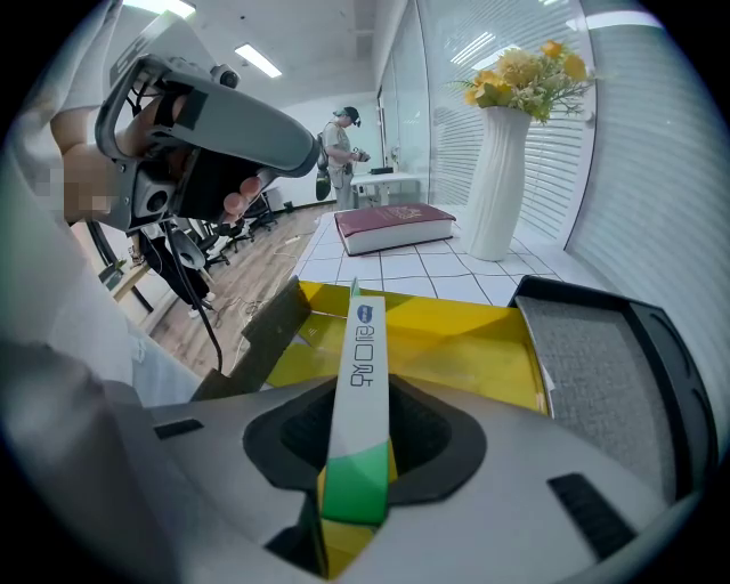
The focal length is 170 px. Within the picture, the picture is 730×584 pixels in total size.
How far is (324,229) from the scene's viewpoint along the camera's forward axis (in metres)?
0.437

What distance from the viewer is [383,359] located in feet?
0.293

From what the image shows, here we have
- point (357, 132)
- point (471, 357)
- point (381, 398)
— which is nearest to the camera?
point (381, 398)

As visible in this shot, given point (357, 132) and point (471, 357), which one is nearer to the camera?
point (471, 357)

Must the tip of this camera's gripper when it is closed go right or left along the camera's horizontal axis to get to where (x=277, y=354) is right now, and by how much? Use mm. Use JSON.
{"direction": "left", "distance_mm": 83}

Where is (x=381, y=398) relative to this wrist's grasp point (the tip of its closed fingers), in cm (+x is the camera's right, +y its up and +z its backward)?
(1.3, 0.3, 3.4)

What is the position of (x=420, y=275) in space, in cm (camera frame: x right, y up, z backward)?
(7.7, 2.3, -24.6)

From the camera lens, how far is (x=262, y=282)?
1.677 m

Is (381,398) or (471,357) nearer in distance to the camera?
(381,398)

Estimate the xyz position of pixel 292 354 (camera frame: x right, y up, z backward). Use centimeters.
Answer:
(-7.7, -6.5, -16.2)

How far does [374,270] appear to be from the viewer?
0.868ft

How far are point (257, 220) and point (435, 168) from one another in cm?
371.6

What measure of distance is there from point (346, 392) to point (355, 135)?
4.221 metres

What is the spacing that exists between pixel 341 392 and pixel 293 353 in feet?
0.361

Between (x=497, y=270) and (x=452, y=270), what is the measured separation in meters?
0.080

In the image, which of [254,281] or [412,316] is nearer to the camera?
[412,316]

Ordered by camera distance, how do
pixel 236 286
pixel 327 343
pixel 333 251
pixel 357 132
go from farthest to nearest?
pixel 357 132
pixel 236 286
pixel 333 251
pixel 327 343

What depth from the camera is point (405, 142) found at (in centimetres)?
152.3

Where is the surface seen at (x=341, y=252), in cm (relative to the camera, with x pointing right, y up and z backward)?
(-5.0, 7.3, -32.2)

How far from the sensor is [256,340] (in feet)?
0.424

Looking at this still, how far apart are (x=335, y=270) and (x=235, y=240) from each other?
3443mm

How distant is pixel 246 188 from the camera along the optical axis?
8.8 centimetres

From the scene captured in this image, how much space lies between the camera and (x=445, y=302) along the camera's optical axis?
0.446 feet

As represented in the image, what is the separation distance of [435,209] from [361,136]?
386.9 centimetres

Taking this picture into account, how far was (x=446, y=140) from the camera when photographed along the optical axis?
78.5cm

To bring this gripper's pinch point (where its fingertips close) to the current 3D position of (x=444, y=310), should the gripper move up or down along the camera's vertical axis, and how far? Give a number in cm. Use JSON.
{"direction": "up", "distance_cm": 3.6}

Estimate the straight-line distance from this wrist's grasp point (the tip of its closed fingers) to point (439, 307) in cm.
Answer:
8.6
